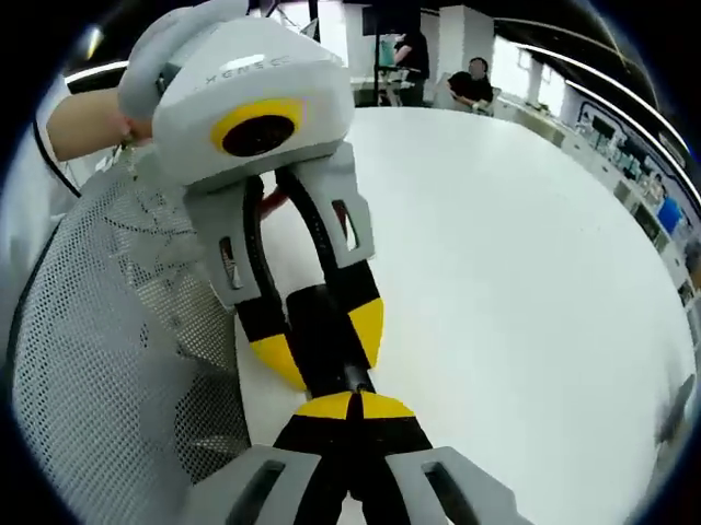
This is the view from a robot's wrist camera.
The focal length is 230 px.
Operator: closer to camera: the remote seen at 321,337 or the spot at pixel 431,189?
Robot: remote seen at 321,337
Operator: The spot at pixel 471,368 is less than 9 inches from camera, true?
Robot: yes
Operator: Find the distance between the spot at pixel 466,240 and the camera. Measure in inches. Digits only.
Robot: 8.5
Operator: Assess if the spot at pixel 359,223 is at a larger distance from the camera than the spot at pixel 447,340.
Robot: no
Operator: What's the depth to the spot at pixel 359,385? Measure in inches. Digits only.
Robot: 5.1
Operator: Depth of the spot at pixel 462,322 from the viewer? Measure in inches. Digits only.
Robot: 6.4
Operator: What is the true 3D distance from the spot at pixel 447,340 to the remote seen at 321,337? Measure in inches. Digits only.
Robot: 3.5
